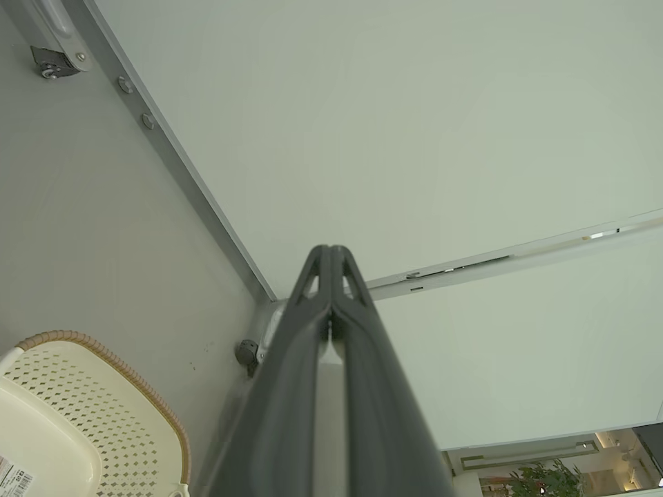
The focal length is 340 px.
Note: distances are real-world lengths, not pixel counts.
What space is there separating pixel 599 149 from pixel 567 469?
212.82 inches

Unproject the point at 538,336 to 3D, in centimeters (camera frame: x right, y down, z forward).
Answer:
(61.8, 26.4, 103.0)

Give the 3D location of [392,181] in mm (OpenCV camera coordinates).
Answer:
(138, -151, 764)

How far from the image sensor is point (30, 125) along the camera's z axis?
501 mm

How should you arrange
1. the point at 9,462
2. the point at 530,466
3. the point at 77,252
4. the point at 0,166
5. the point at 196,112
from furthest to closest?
1. the point at 530,466
2. the point at 196,112
3. the point at 77,252
4. the point at 0,166
5. the point at 9,462

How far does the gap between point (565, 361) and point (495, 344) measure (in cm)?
25.0

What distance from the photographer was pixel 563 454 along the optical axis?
434.6 cm

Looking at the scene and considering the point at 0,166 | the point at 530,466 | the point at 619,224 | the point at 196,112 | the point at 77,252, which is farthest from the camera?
the point at 530,466

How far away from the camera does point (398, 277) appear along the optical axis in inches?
36.88

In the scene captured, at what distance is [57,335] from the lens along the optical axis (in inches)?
13.21

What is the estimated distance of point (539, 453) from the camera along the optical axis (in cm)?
438.8

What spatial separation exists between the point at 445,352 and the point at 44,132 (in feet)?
3.726

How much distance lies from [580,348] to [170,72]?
1.330m

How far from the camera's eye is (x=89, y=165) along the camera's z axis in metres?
0.591

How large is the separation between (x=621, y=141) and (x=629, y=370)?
0.838m

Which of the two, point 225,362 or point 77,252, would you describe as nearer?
point 77,252

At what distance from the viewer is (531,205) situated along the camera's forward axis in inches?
30.75

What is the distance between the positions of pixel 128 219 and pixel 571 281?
3.508 ft

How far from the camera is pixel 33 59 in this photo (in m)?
0.525

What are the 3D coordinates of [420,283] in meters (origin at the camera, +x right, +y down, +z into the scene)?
(0.246, 0.096, 0.945)

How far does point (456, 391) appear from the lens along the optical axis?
1210mm

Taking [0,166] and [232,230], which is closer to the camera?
[0,166]

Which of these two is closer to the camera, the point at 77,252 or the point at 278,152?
the point at 77,252
